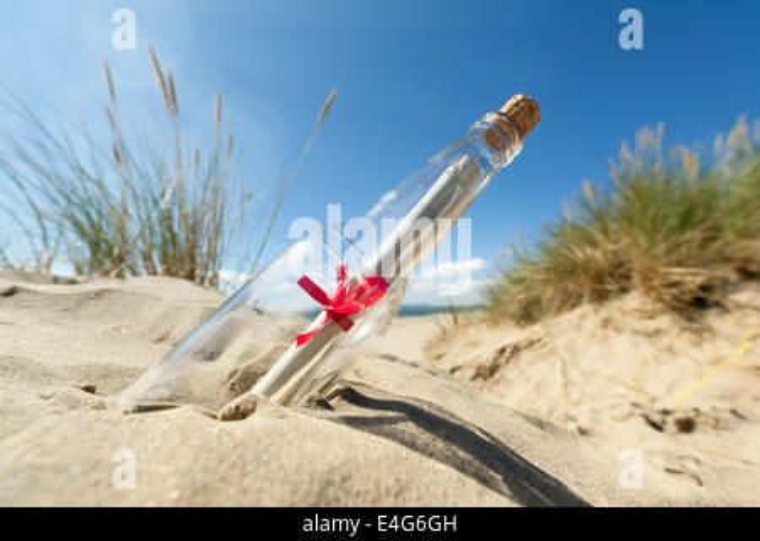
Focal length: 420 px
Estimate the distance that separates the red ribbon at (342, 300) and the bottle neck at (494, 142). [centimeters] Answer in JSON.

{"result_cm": 14.1}

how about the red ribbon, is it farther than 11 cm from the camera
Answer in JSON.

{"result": true}

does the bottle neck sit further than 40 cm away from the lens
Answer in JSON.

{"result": false}

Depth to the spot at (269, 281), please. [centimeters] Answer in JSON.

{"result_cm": 27.8}

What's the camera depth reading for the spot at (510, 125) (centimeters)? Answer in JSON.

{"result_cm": 27.3}

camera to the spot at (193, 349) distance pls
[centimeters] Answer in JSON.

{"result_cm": 27.0}

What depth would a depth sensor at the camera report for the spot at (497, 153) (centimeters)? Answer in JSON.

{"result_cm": 27.4}

